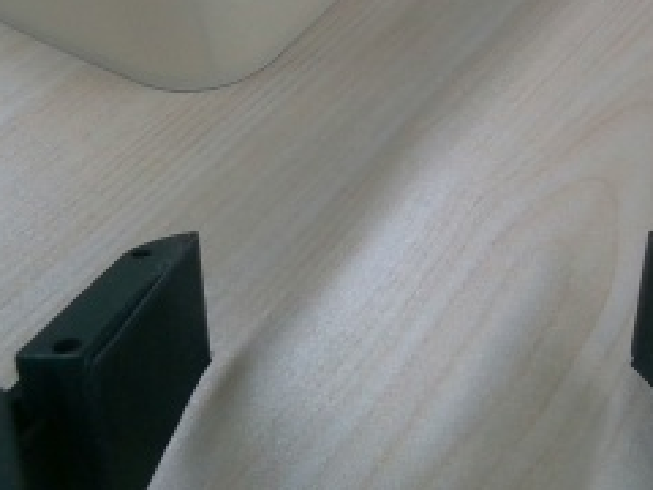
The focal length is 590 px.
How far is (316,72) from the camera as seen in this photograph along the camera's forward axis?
0.514 feet

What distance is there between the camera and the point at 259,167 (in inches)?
5.52

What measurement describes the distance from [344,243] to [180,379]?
0.052 metres

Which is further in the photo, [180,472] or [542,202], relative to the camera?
[542,202]

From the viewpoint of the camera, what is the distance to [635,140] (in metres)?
0.140

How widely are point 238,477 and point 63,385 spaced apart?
49 mm

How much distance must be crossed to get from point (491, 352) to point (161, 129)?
0.094 m

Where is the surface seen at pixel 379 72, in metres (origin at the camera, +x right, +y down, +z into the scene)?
(0.014, -0.046, 0.156)

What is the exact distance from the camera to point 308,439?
10.7 cm

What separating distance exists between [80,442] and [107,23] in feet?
0.357

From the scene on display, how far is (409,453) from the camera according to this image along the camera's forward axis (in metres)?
0.105

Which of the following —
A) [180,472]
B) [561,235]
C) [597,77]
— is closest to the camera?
[180,472]

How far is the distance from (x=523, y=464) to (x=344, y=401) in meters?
0.034

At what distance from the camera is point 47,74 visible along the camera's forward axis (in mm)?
160

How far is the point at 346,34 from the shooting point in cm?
16.4

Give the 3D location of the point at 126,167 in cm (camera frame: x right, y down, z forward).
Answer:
(-4.7, -1.8, 14.2)

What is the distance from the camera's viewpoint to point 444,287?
0.121 m

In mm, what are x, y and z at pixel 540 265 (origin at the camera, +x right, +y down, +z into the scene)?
(46, 4, 123)

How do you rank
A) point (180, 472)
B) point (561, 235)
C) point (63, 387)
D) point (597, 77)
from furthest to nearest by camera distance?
1. point (597, 77)
2. point (561, 235)
3. point (180, 472)
4. point (63, 387)

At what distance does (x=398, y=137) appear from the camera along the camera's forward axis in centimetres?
14.3

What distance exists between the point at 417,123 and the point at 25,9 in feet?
0.350

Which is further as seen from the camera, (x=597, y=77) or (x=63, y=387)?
(x=597, y=77)

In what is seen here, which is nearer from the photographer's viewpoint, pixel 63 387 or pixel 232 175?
pixel 63 387
